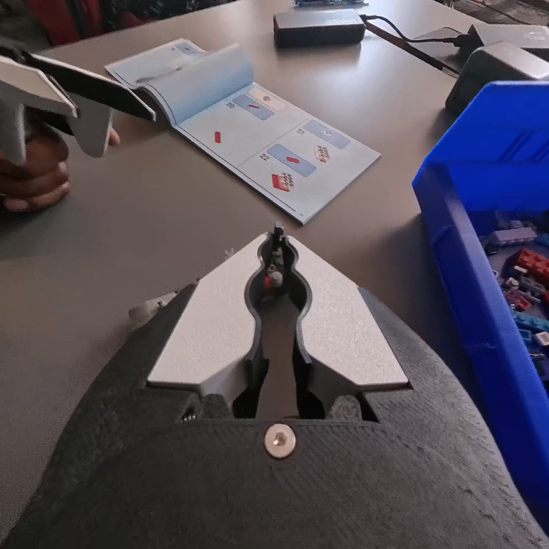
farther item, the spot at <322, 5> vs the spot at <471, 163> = spot at <322, 5>
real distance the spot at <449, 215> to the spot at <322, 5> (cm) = 51.0
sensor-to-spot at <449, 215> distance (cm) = 16.7
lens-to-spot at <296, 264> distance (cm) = 10.9
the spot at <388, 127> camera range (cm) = 28.5
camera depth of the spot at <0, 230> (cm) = 23.2
